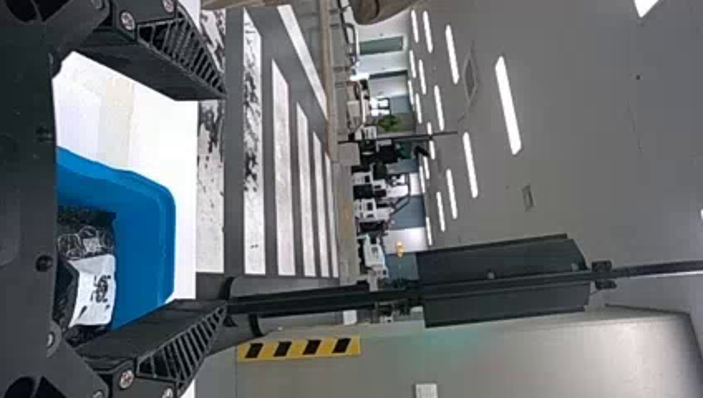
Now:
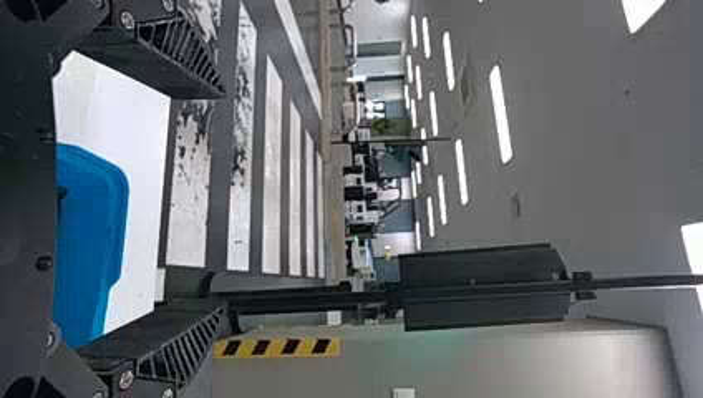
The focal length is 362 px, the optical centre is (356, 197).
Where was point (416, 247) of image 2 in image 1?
[428, 243]
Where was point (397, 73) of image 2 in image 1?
[400, 69]
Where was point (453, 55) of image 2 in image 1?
[456, 48]
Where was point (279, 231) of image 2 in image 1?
[292, 233]
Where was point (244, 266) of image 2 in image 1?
[261, 269]
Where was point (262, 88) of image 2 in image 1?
[269, 92]
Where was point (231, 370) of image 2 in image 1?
[254, 373]
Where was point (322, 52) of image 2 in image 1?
[325, 52]
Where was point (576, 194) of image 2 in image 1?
[589, 183]
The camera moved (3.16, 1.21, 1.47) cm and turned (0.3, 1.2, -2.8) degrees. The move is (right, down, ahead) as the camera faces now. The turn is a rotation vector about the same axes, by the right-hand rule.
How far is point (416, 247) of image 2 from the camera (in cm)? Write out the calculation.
Match in image 1: (428, 243)
Lens distortion: small
Without the rotation = (428, 243) rotated by (-0.3, -1.2, 2.8) degrees = (418, 248)
Parallax in x = 418 - 416 = 2 px, too small to triangulate
Depth ≈ 611.8 cm
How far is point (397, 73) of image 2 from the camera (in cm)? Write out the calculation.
Match in image 1: (400, 69)
Lens distortion: small
Without the rotation = (400, 69) rotated by (-0.3, -1.2, 2.8) degrees = (398, 74)
Parallax in x = 398 - 397 = 1 px, too small to triangulate
Depth ≈ 634.3 cm
